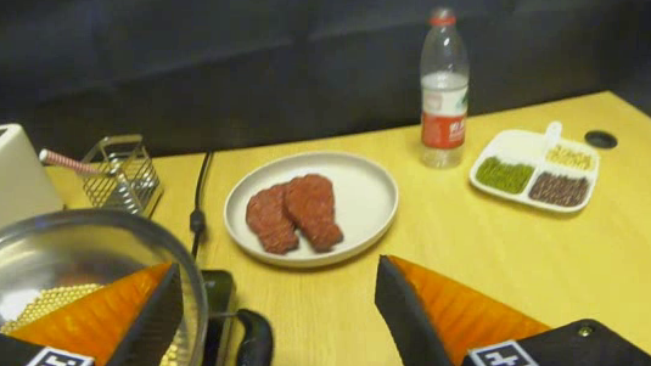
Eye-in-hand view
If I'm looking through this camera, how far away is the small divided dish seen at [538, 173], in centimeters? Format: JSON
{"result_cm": 44.4}
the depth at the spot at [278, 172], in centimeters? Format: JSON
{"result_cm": 51.5}
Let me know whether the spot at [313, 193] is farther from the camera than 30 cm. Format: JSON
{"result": true}
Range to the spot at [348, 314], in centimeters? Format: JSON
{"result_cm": 34.7}
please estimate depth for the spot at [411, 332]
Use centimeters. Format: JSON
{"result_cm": 11.2}
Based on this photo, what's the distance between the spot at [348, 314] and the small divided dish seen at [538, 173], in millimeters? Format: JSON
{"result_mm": 297}
